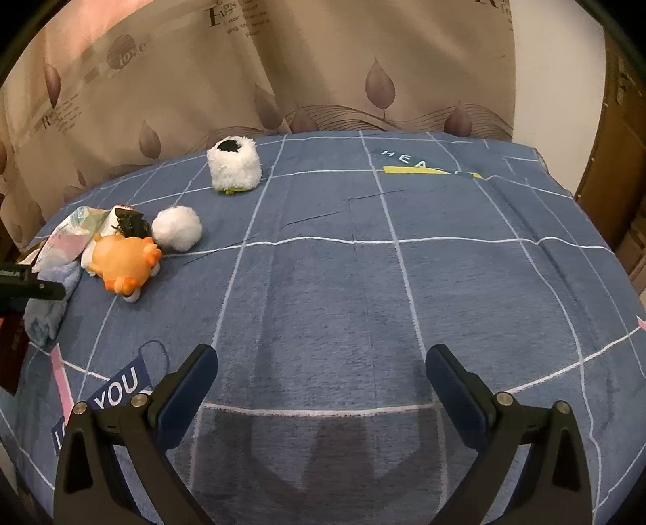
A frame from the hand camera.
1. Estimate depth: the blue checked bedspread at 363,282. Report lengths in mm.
163mm
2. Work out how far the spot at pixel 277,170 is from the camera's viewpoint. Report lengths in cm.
28.7cm
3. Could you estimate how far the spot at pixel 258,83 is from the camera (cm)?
29.1cm
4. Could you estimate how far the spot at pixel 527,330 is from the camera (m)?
0.123m
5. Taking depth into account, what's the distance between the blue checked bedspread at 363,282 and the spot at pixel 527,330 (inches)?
4.8in
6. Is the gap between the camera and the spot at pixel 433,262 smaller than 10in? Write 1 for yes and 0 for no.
1
